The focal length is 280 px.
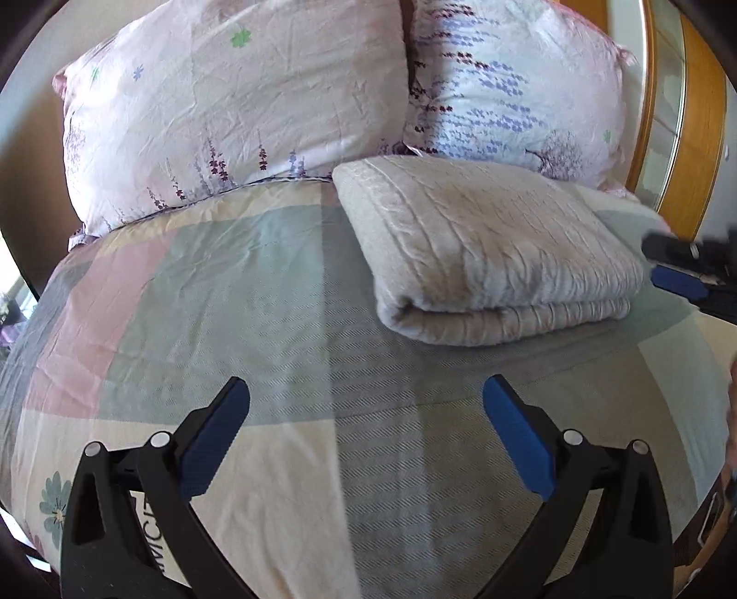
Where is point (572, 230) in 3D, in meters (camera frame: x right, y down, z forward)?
(0.153, -0.053, 0.165)

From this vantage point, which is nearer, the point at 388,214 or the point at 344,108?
the point at 388,214

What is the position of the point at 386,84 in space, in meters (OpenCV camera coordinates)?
(0.023, -0.254, 0.258)

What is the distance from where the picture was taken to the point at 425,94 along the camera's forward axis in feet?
1.019

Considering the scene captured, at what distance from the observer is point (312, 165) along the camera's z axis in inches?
12.14

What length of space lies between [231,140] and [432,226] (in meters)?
0.263

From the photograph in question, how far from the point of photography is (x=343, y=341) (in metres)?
0.154

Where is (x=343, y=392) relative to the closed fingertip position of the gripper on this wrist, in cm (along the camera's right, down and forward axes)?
(-1.1, 0.9, 0.2)

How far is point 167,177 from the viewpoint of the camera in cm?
25.5

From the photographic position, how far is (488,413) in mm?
99

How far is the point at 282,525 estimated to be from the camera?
85 mm

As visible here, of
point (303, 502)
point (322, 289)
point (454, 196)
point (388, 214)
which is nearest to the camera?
point (303, 502)

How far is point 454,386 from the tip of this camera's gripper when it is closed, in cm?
4.6

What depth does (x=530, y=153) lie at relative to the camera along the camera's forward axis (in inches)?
12.80

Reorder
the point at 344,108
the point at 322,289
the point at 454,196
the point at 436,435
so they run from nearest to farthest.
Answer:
the point at 436,435
the point at 454,196
the point at 322,289
the point at 344,108

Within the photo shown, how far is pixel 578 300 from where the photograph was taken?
0.470 ft

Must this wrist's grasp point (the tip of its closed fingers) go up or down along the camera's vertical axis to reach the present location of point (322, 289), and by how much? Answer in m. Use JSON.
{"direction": "up", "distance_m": 0.043}

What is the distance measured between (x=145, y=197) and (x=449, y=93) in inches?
16.63

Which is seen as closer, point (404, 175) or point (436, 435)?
point (436, 435)

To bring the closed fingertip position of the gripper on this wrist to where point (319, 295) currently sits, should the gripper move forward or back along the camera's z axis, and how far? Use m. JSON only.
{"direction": "forward", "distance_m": 0.048}

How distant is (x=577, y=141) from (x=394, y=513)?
0.497 meters

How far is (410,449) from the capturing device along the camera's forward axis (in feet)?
0.362

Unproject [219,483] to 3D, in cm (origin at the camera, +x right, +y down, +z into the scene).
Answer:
(-6.6, 8.1, 9.5)

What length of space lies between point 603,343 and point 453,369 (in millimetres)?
126

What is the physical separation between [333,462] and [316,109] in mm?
319

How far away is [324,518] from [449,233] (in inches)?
5.41
